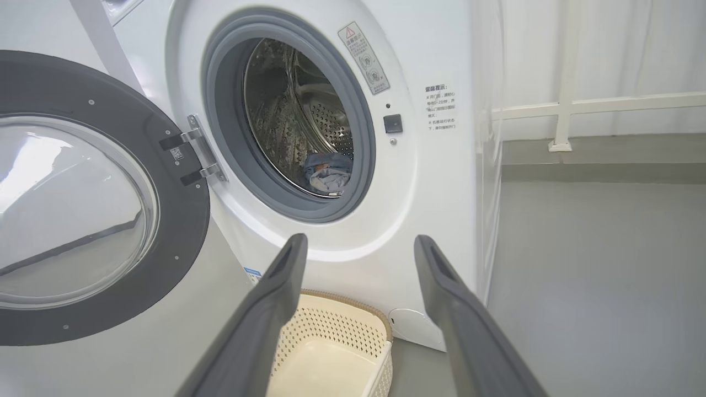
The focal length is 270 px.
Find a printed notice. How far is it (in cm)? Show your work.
Pixel: (351, 36)
Edges: (346, 26), (383, 90)
Size in pixels = √((383 − 346)² + (90 − 26)²) = 74 px
Actual size ≈ 8.2 cm
Depth = focal length × actual size / size in pixels = 270 × 8.2 / 74 = 29.9 cm
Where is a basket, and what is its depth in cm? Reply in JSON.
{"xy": [332, 363], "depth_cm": 59.9}
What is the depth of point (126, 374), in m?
0.678
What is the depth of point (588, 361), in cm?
46.7
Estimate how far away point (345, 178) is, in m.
0.739
